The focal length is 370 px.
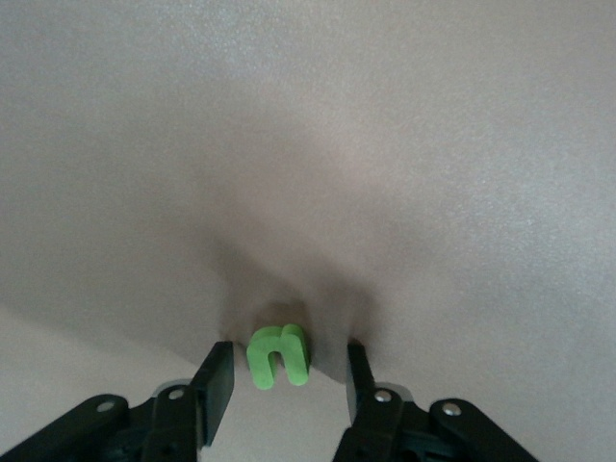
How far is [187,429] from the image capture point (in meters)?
0.091

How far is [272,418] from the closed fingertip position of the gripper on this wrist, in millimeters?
20

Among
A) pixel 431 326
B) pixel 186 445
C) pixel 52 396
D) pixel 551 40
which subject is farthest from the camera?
pixel 52 396

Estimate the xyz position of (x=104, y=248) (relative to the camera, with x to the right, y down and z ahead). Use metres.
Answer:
(-0.082, 0.005, 0.147)

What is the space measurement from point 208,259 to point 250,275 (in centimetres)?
1.8

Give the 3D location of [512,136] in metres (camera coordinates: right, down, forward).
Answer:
(0.069, -0.034, 0.127)

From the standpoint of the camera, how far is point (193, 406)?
10.9cm

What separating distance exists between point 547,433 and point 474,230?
9.9 cm

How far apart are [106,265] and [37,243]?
2.9 centimetres

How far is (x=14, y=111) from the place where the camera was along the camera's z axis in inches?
5.29

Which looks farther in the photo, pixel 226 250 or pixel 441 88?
pixel 226 250

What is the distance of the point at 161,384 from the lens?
163 millimetres

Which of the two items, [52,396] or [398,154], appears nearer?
[398,154]

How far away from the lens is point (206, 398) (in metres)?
0.122

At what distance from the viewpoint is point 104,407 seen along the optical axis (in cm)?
10.6

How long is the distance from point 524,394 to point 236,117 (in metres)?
0.159

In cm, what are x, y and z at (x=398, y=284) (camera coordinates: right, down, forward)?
(3.4, 1.9, 14.4)

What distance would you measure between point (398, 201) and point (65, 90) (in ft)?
0.411

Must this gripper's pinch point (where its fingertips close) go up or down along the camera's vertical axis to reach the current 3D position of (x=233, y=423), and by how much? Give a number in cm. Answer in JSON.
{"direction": "down", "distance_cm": 2.2}

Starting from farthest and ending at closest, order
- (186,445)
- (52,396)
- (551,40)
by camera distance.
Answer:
(52,396) → (551,40) → (186,445)

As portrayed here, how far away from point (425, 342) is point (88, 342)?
0.143 meters

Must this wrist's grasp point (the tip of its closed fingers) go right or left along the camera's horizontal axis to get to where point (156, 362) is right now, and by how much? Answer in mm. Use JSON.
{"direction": "left", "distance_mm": 57}

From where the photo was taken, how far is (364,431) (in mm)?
92

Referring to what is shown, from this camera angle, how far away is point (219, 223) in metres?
0.141

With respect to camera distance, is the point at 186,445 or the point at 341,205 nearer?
the point at 186,445

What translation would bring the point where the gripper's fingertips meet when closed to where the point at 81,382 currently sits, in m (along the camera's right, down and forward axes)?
(-0.093, 0.004, 0.002)

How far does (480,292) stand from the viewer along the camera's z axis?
0.469ft
